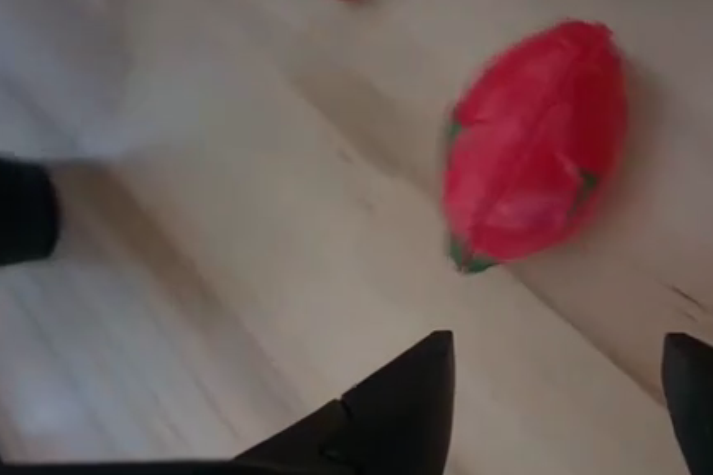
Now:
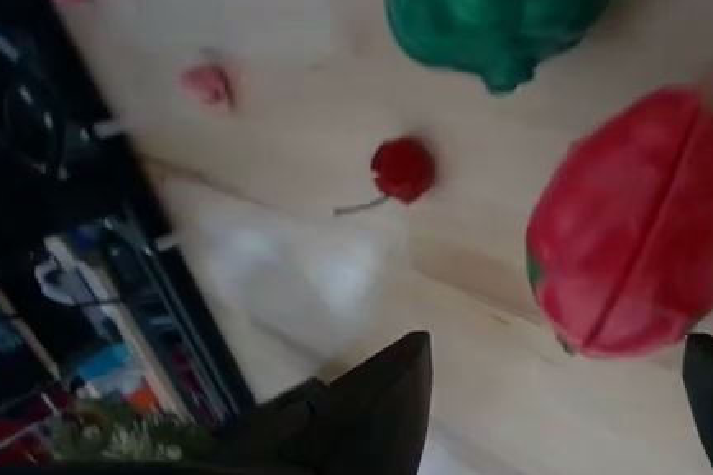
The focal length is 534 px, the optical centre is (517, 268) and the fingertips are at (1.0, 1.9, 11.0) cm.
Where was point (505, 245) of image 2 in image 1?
[402, 86]
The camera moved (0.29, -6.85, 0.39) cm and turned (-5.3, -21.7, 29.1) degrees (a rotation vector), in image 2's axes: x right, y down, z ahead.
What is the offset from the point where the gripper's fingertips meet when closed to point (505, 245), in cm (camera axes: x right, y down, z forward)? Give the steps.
In image 1: (402, 86)
Lens distortion: small
Corrected for the turn = (402, 86) rotated by (5.3, 21.7, -29.1) degrees = (512, 68)
Parallax in y = 68 - 245 = -177 px
Pixels from centre = 68 - 268 = -200 px
Depth = (focal length * move down - pixels from centre * move ahead) / parallax = (534 * (-6.85) - (-200) * 0.39) / (-177) = (-3657.9 - (-78)) / (-177) = -3579.9 / (-177) = 20.2 cm
Right of the camera = (x - centre x) * depth / focal length = (505 - 517) * 20.2 / 534 = -0.5 cm
Down from the camera = (y - centre y) * depth / focal length = (245 - 268) * 20.2 / 534 = -0.9 cm
Offset = (right, down, depth) - fingertips = (-0.5, -0.9, 20.2) - (1.0, 1.9, 11.0) = (-1.5, -2.8, 9.2) cm
Between the fingers? no
